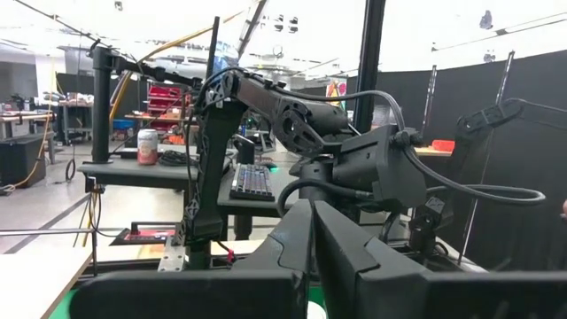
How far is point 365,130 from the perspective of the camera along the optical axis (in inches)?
25.73

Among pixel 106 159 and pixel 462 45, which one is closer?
pixel 106 159

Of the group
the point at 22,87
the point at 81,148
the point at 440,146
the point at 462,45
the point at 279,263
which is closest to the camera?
the point at 279,263

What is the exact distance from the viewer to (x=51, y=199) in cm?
306.1

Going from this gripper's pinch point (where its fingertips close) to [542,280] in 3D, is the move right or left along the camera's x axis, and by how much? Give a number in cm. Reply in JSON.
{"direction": "right", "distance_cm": 2.1}

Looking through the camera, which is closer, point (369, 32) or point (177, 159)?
point (369, 32)

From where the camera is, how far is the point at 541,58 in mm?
2043

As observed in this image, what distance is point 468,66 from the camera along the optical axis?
2.599 meters

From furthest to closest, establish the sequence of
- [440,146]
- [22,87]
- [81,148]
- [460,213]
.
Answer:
1. [81,148]
2. [22,87]
3. [460,213]
4. [440,146]

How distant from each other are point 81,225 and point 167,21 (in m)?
3.217

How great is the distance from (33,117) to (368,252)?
4882 millimetres

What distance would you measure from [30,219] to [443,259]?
129.51 inches

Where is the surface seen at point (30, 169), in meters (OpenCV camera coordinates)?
(-3.060, 0.090, 3.400)

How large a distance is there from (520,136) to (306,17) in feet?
11.869

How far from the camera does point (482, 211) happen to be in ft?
7.835

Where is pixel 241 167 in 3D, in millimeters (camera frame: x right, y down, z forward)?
(-207, 23, 1335)

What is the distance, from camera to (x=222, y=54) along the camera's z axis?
3.243ft

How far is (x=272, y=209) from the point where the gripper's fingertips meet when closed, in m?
0.864

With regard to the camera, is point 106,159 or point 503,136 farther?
point 503,136

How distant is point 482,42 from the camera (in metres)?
3.488

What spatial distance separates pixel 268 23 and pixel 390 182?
16.334 feet

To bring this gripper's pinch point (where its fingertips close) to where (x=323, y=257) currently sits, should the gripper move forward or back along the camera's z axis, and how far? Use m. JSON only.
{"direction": "back", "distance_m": 0.022}

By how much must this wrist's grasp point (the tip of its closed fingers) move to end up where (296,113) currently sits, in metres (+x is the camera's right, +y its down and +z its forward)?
(0.001, -0.071, 0.198)

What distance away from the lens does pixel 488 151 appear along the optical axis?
93.15 inches

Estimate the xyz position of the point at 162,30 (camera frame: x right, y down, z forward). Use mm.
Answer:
(-1894, -2018, 4369)

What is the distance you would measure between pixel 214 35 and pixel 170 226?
1275 millimetres

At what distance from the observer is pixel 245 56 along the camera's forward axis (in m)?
4.877
